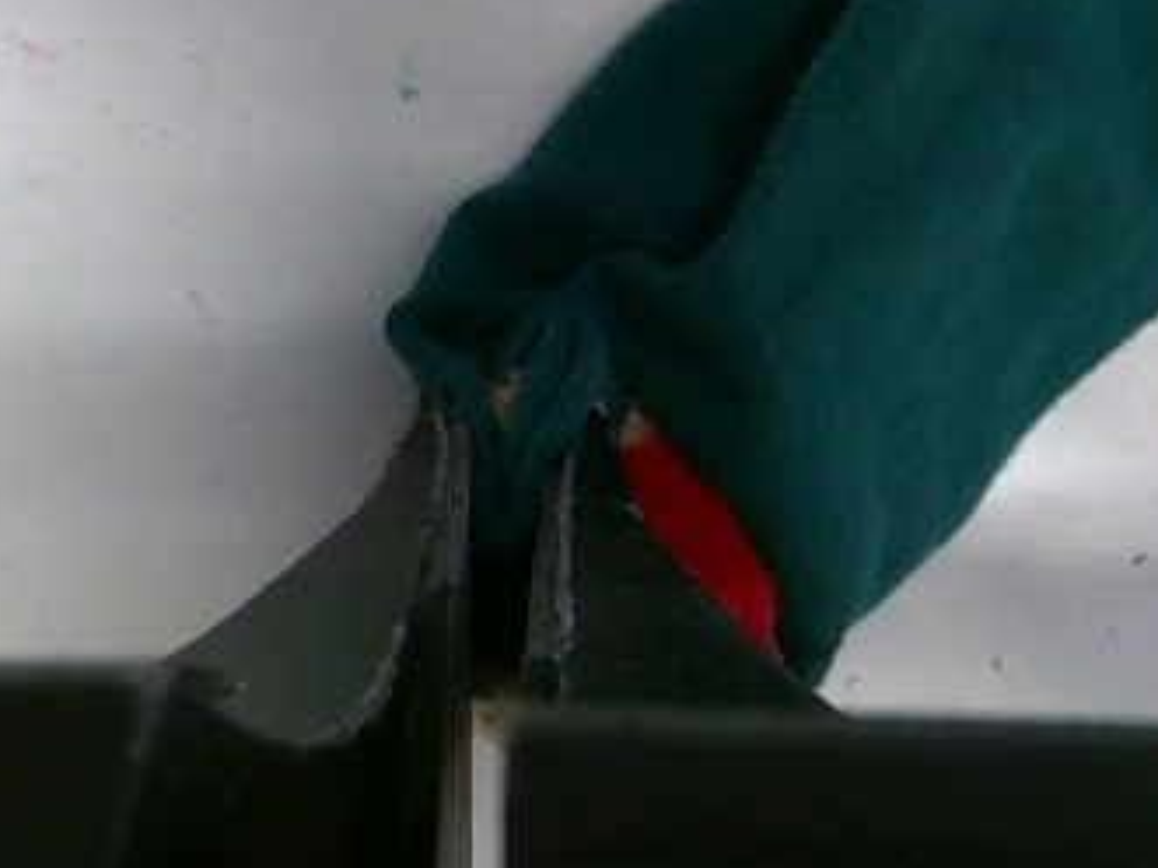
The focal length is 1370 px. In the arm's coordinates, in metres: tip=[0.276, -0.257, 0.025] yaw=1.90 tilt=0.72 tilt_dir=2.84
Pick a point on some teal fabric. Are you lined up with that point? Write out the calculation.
Teal fabric: pixel (1051, 26)
Spot straight below the gripper: (472, 381)
Error right in the picture ≈ 0.076 m
Error up in the picture ≈ 0.038 m
Picture right, in the arm's axes = (cos(yaw), sin(yaw)) = (cos(1.90), sin(1.90)) = (-0.323, 0.946)
Picture up, in the arm's axes = (-sin(yaw), cos(yaw)) = (-0.946, -0.323)
Move = error right * picture right + error up * picture up = 0.076 * (-0.323, 0.946) + 0.038 * (-0.946, -0.323) = (-0.060, 0.060) m
New position = tip + move = (0.276, -0.257) + (-0.060, 0.060) = (0.216, -0.197) m
Distance to move = sqrt((-0.060)^2 + 0.060^2) = 0.085 m
Lined up (within 0.02 m)? 0.085 >= 0.02, so no
